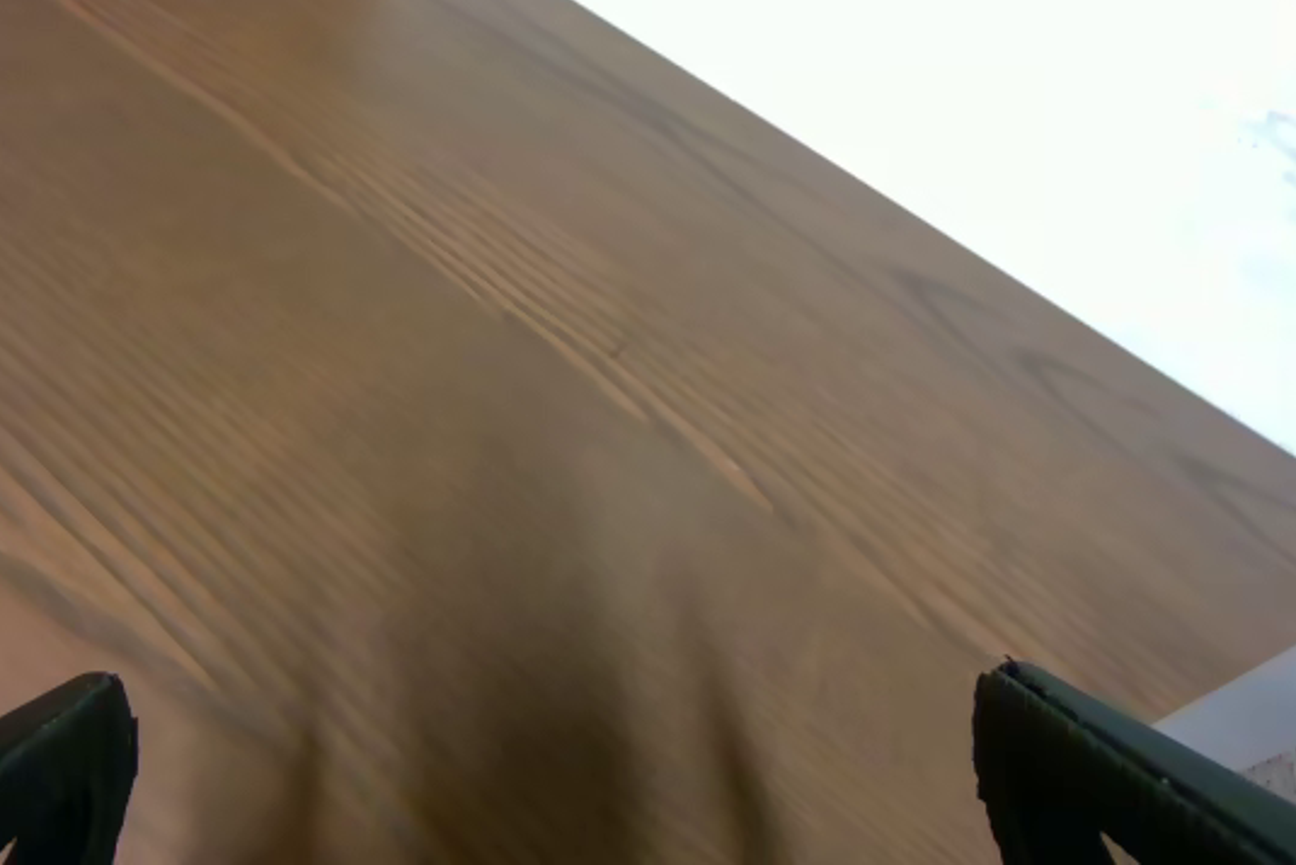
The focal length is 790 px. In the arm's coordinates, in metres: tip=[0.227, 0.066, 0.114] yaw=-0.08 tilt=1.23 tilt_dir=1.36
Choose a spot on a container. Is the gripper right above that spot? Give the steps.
Container: at (1285, 715)
Where the gripper would land: below the picture
Offset right in the picture ≈ 0.253 m
Offset up in the picture ≈ 0.060 m
Picture right, in the arm's axes = (cos(yaw), sin(yaw)) = (cos(-0.08), sin(-0.08)) = (0.997, -0.080)
Picture up, in the arm's axes = (-sin(yaw), cos(yaw)) = (0.080, 0.997)
Move = offset right × picture right + offset up × picture up = 0.253 × (0.997, -0.080) + 0.060 × (0.080, 0.997) = (0.257, 0.040) m
Target = tip + move = (0.227, 0.066) + (0.257, 0.040) = (0.484, 0.106) m
Length of the move = √(0.257² + 0.040²) = 0.260 m
Lined up (within 0.02 m)? 0.260 ≥ 0.02, so no
